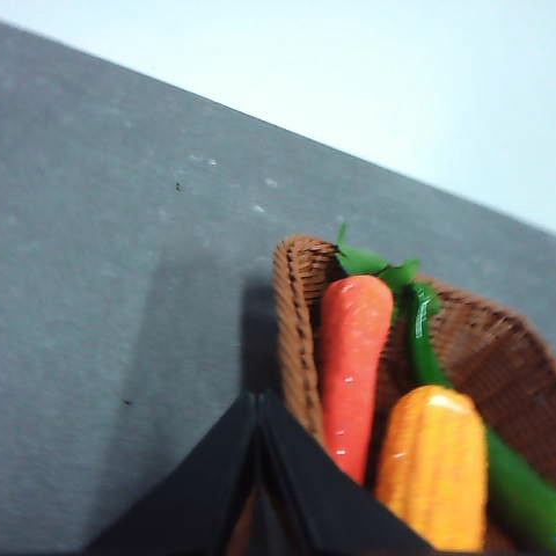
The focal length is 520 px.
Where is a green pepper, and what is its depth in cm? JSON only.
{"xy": [527, 499], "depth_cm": 26.1}
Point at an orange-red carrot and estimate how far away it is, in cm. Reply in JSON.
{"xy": [353, 346], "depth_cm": 27.8}
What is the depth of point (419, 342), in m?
0.327
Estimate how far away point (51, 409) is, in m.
0.242
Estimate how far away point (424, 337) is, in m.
0.328
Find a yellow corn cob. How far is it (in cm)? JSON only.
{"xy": [434, 463], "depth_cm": 22.7}
